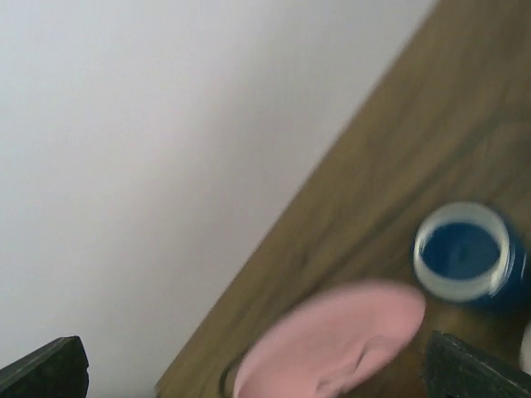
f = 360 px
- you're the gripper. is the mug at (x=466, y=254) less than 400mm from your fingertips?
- Yes
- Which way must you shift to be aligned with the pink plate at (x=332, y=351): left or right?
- Right
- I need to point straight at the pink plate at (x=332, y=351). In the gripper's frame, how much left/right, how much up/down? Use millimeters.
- 80mm to the right, then 197mm down
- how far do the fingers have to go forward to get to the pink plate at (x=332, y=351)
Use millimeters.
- About 205mm
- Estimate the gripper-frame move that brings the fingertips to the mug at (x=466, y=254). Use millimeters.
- 171mm to the right, then 71mm down, then 180mm forward
